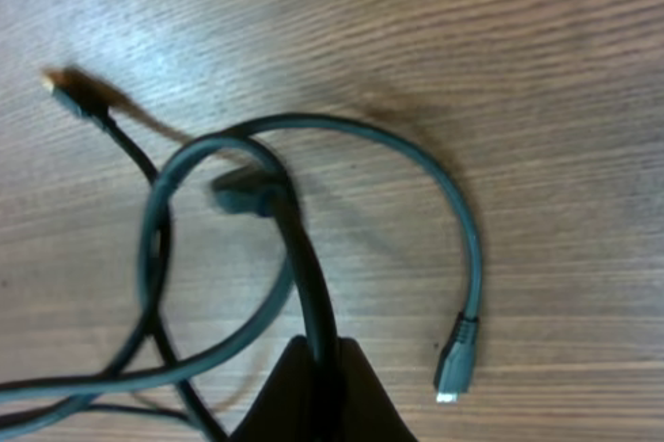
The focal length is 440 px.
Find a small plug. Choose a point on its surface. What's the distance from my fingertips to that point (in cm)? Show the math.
Where the fingertips would meet: pixel (324, 358), depth ≈ 9.5 cm
Small plug: pixel (452, 381), depth ≈ 20.2 cm
Forward = object depth - fingertip depth = 20.2 - 9.5 = 10.7 cm
Right of the fingertips ≈ 5.9 cm
Down from the fingertips ≈ 5.0 cm
Distance = √(forward² + right² + down²) = √(10.7² + 5.9² + 5.0²) = 13.2 cm
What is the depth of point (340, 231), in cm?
19.4
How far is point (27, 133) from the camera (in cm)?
22.5
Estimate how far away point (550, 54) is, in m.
0.145
